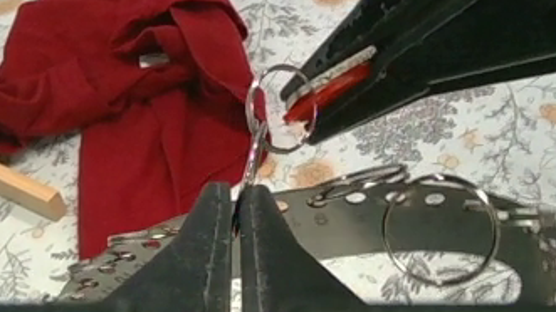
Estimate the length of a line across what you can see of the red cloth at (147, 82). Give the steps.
Physical span ≈ 22.3 cm
Edges: (6, 155), (245, 33)
Span in pixels = √((245 − 6)² + (155 − 33)²) = 268 px
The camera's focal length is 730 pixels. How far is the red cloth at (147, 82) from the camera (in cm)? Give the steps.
Depth = focal length × physical span / span in pixels = 730 × 22.3 / 268 = 60.7 cm
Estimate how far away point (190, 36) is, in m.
0.586
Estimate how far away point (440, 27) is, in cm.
13.3
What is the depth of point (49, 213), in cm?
53.1
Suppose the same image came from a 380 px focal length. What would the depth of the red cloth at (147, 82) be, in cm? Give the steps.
Depth = focal length × physical span / span in pixels = 380 × 22.3 / 268 = 31.6 cm
